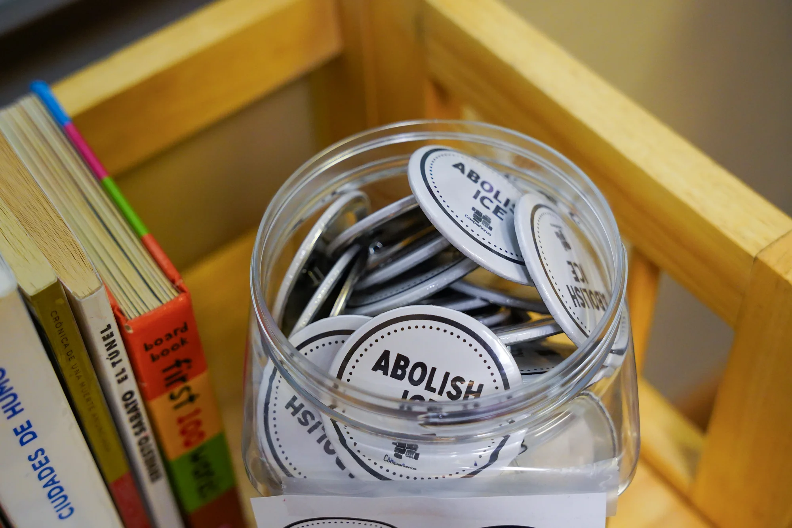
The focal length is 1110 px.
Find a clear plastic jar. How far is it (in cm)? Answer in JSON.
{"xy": [540, 409], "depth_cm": 34.4}
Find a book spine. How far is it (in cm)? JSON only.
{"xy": [88, 401], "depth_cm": 36.3}
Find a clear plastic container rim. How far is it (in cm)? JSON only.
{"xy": [438, 411], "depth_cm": 32.7}
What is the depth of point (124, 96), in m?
0.433
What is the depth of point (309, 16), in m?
0.474
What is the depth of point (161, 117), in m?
0.452
